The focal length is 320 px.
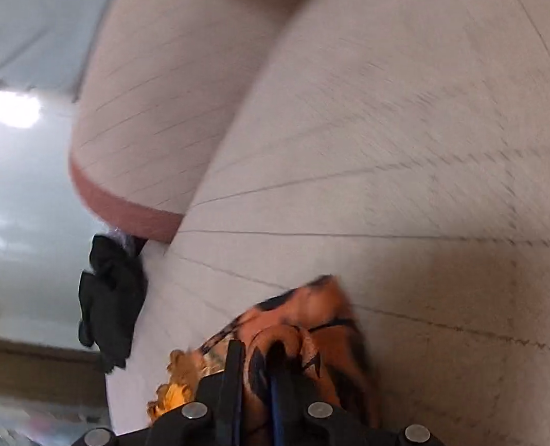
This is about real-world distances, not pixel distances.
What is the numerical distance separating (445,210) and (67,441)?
1283 millimetres

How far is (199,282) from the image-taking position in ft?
1.02

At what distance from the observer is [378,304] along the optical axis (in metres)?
0.13

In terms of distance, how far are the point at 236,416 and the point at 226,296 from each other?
0.18 metres

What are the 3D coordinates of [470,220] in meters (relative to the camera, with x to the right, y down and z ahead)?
(0.075, -0.003, 0.105)

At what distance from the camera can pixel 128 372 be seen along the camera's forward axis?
508 mm

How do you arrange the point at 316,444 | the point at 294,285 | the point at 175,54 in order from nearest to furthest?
the point at 316,444 → the point at 294,285 → the point at 175,54

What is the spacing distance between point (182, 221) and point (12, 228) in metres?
0.69

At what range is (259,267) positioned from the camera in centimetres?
22.2

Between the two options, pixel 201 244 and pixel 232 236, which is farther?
pixel 201 244

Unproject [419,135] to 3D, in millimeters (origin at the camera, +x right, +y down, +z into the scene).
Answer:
(68, -42, 133)

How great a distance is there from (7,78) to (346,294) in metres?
0.64

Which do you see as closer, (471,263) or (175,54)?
(471,263)

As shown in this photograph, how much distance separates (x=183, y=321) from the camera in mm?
323

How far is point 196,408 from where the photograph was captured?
0.07 meters

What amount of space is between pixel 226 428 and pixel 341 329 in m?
0.08

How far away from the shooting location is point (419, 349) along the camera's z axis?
10.9 cm

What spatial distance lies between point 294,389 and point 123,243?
0.53m

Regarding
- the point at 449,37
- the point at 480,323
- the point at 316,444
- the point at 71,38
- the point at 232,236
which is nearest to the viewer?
the point at 316,444

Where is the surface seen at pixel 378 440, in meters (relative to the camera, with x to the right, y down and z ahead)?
(0.027, 0.052, 0.061)

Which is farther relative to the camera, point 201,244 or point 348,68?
point 201,244

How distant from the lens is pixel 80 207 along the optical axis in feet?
2.42

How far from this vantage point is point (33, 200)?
66.7 cm
